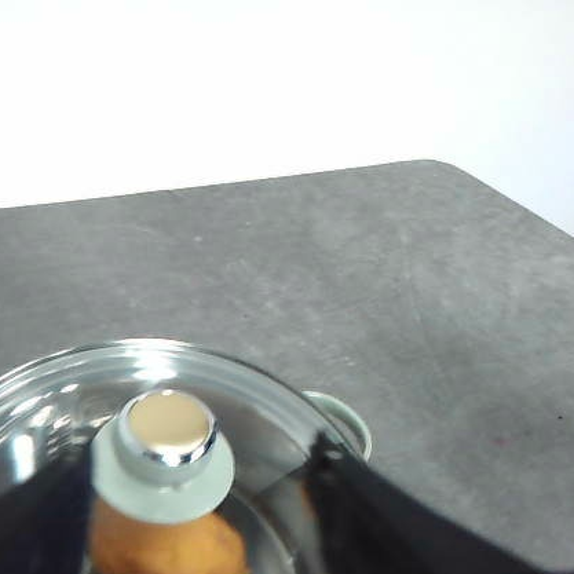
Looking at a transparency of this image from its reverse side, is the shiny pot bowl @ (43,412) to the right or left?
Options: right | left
right

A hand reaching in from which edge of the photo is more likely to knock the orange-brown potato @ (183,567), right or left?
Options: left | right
left

